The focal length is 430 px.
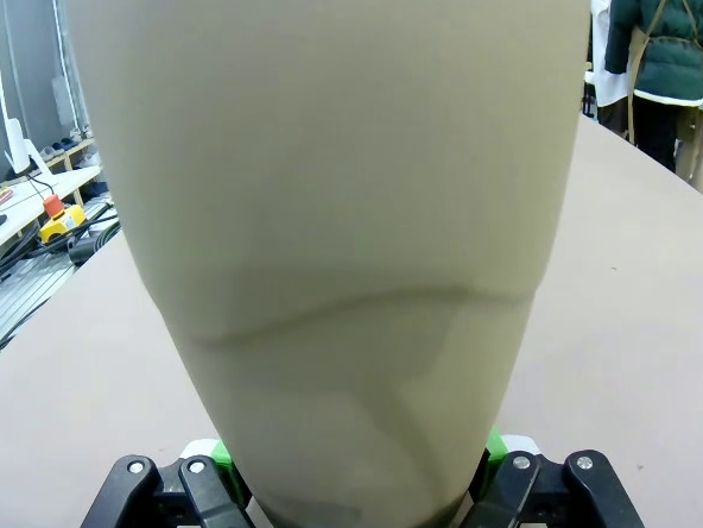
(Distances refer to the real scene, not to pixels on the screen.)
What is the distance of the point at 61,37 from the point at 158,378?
3.862 metres

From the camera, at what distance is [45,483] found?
144 mm

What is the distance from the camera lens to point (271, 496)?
0.314 ft

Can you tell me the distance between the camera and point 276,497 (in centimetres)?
9.5

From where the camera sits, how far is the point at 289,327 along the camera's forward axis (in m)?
0.065

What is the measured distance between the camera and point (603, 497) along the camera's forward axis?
7.3 centimetres

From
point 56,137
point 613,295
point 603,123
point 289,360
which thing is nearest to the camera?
point 289,360

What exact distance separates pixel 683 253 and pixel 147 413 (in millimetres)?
358

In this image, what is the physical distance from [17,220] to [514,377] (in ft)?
3.290

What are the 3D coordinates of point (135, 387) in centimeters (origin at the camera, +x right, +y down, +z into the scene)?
(-11.2, 6.3, 19.9)

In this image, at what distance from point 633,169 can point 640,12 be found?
137.5 cm

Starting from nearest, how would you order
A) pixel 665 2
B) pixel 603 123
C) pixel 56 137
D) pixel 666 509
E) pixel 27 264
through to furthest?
pixel 666 509 < pixel 27 264 < pixel 665 2 < pixel 603 123 < pixel 56 137

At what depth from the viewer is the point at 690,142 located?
1.481 metres

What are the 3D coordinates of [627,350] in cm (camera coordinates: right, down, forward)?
(14.0, 4.3, 18.4)

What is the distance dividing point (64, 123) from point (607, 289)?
12.563 ft

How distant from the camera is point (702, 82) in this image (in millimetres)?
1158

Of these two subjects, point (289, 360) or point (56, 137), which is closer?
point (289, 360)

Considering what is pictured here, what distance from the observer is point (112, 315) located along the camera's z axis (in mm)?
258

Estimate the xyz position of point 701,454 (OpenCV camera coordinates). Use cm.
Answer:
(14.6, 7.9, 12.4)

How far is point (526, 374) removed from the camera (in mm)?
183

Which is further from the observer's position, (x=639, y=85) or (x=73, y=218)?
(x=639, y=85)

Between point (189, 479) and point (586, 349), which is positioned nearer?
point (189, 479)

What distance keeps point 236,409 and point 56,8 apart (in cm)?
399.0
